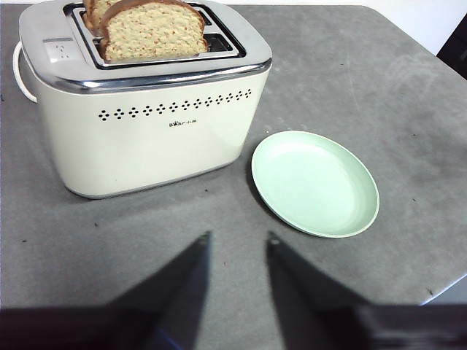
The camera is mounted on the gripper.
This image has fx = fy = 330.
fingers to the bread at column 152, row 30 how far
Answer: About 0.265 m
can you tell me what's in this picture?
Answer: a cream toaster with bread sticking out of its slots sits on a dark grey table next to an empty pale green plate, with the blurry dark tips of a gripper at the bottom.
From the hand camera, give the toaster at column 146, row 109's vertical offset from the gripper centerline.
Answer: Up: 0.020 m
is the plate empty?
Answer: yes, it's empty
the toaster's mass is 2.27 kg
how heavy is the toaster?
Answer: 2.27 kg
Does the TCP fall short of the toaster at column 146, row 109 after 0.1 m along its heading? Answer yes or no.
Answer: Yes
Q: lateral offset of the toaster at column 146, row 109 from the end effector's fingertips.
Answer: Left: 0.089 m
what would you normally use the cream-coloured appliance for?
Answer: it's used for toasting slices of bread.
